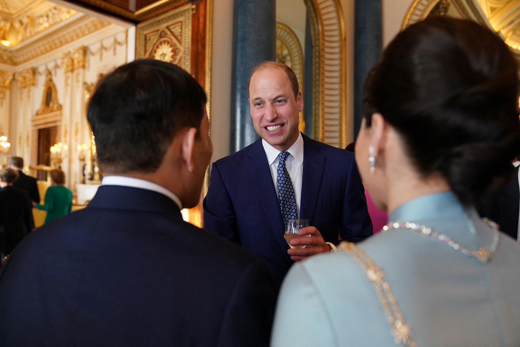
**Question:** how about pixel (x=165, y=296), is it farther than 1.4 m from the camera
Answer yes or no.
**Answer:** no

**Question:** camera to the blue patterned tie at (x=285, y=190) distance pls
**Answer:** 1.71 m

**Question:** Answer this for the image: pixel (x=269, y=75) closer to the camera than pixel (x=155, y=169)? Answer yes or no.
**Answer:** no

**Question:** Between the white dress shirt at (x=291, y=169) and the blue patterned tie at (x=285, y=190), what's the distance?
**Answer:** 0.08 m

